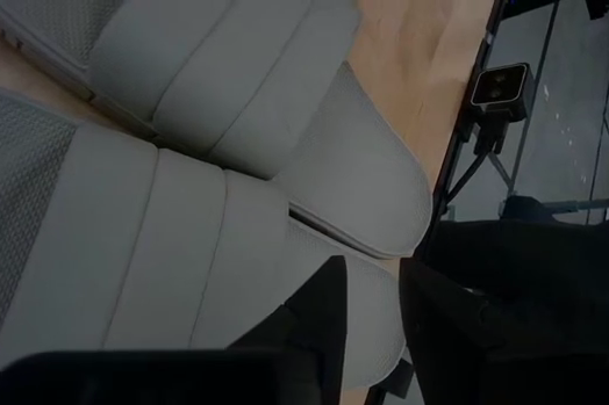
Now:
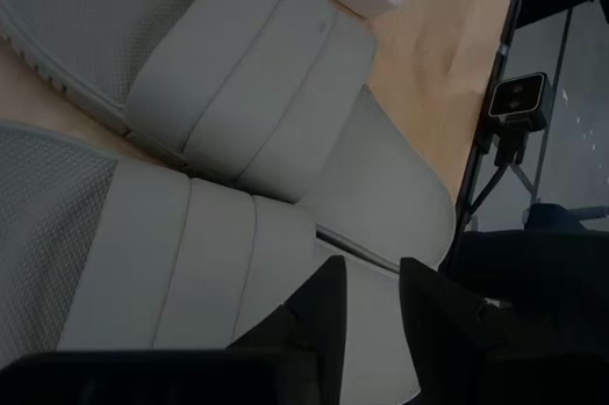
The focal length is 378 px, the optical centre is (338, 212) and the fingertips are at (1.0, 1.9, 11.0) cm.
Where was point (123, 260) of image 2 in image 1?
[80, 234]
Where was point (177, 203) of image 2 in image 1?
[142, 175]
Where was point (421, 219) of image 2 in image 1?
[398, 204]
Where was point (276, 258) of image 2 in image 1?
[246, 236]
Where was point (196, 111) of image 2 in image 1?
[166, 77]
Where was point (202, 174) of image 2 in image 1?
[172, 145]
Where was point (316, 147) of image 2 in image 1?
[292, 123]
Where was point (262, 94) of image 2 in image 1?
[237, 63]
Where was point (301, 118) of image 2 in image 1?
[278, 92]
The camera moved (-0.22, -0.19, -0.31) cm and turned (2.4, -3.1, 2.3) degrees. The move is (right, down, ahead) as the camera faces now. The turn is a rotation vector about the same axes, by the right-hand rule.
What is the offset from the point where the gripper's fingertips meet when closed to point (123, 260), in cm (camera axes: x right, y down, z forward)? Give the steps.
In image 1: (80, 234)
Lens distortion: small
Corrected for the turn = (80, 234) rotated by (-2.4, 3.1, -2.3) degrees = (109, 259)
Parallax in x = 109 - 123 = -14 px
Pixels from centre = 109 - 338 = -229 px
Depth = (focal length * move right - pixels from centre * move ahead) / parallax = (378 * (-0.22) - (-229) * (-0.31)) / (-14) = (-83.16 - 70.99) / (-14) = -154.15 / (-14) = 11.0 cm
Right of the camera = (x - centre x) * depth / focal length = (123 - 338) * 11.0 / 378 = -6.3 cm
Down from the camera = (y - centre y) * depth / focal length = (260 - 212) * 11.0 / 378 = 1.4 cm
From the fingertips = (right, down, depth) - fingertips = (-6.3, 1.4, 11.0) - (1.0, 1.9, 11.0) = (-7.3, -0.5, 0.0) cm
Between the fingers? no
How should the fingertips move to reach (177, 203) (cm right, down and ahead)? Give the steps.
In image 1: (142, 175)
Lens distortion: small, but the parallax is too slight for a reliable depth
Depth by eye ≈ 12.4 cm
Right of the camera = (x - centre x) * depth / focal length = (177 - 338) * 12.4 / 378 = -5.3 cm
Down from the camera = (y - centre y) * depth / focal length = (203 - 212) * 12.4 / 378 = -0.3 cm
From the fingertips = (right, down, depth) - fingertips = (-5.3, -0.3, 12.4) - (1.0, 1.9, 11.0) = (-6.3, -2.2, 1.4) cm
Between the fingers? no
